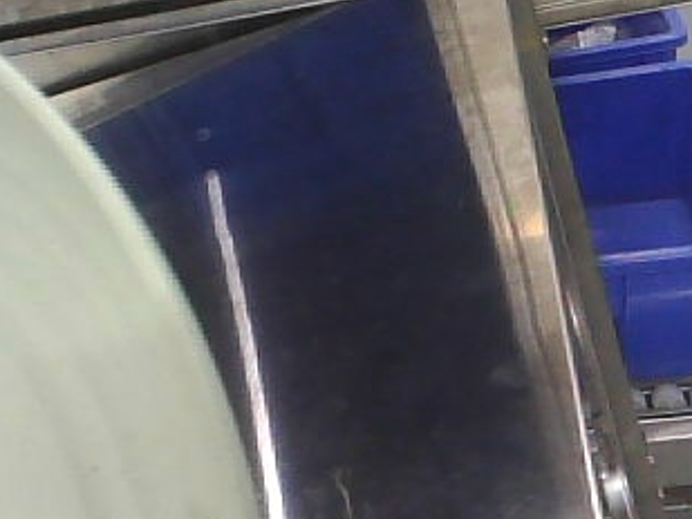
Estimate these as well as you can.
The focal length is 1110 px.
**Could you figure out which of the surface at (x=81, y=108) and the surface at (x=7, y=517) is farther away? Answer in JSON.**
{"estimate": "surface at (x=81, y=108)"}

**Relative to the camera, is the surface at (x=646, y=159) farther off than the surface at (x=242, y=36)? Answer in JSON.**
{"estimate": true}

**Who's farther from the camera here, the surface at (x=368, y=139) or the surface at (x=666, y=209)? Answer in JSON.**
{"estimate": "surface at (x=666, y=209)"}

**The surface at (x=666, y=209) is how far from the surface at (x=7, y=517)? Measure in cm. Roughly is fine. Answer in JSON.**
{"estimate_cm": 124}

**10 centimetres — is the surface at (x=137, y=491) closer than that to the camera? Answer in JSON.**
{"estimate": false}

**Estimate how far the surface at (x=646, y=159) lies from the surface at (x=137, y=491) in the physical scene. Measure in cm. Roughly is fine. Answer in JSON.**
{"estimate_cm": 126}

